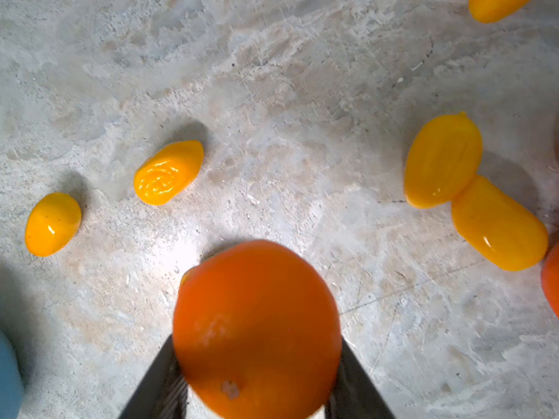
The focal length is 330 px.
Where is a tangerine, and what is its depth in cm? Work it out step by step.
Position in the image: (258, 334)
Opposite edges: (185, 379), (332, 297)
Size in the image = sqrt((332 - 185)^2 + (379 - 297)^2) = 168 px
Actual size ≈ 3.8 cm
Depth = focal length * actual size / size in the image = 330 * 3.8 / 168 = 7.5 cm
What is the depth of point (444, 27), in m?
0.142
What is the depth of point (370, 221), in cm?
15.8
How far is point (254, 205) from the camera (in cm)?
17.0
